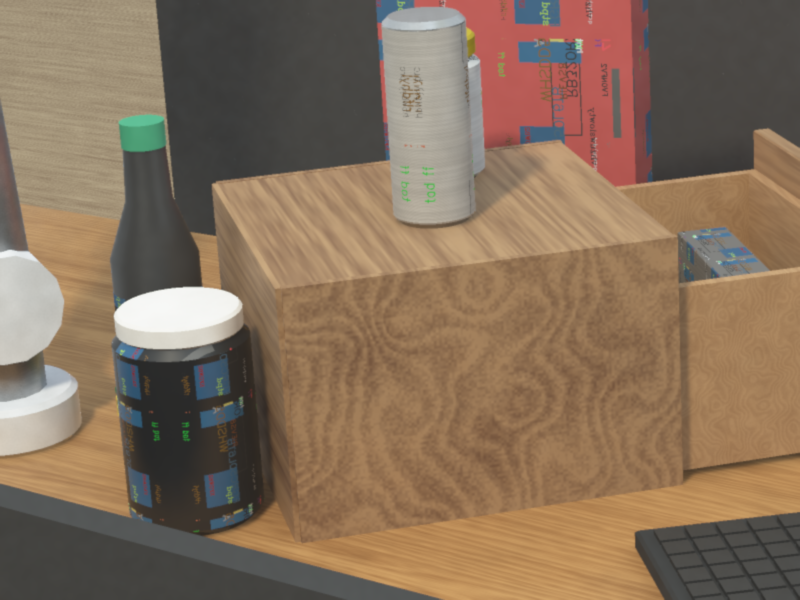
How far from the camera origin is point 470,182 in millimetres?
1498

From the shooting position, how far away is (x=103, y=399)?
1.709 metres

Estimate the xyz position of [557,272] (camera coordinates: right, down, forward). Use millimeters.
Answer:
(97, -17, 1437)

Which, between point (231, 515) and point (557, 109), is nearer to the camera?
point (231, 515)

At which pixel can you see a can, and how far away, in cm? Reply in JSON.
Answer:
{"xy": [429, 116], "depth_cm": 146.8}

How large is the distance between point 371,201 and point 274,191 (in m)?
0.076

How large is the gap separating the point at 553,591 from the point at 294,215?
32.6 cm

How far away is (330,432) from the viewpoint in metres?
1.435

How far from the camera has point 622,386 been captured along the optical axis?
1.472 metres

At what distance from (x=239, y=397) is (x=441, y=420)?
12.6 centimetres

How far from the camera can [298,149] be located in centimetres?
232.0

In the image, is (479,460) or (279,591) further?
(479,460)

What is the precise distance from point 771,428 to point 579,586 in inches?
8.44

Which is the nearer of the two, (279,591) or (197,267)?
(279,591)

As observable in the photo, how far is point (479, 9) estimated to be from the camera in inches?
67.41

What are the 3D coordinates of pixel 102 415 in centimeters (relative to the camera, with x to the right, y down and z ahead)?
(-21.3, 8.3, 167.9)

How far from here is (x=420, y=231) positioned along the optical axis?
1.493 m

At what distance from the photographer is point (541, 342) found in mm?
1449
